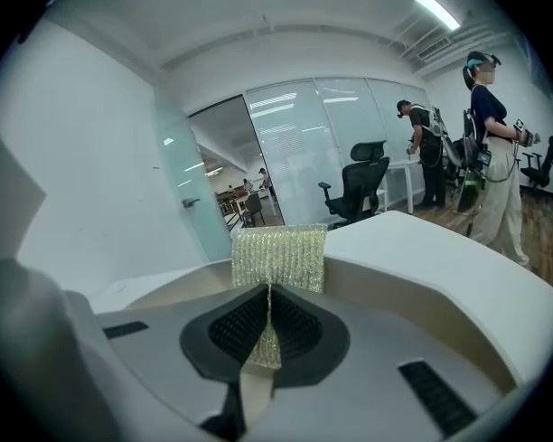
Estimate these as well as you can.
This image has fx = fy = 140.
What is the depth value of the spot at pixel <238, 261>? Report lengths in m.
~0.120 meters

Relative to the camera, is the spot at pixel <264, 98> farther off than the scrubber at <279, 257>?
Yep

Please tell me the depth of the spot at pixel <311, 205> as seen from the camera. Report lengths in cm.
~208.0 centimeters

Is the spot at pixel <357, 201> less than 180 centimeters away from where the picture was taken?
Yep

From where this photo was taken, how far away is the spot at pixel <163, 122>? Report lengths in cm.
~103.9 centimeters

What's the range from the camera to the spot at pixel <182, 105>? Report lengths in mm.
~1457 millimeters

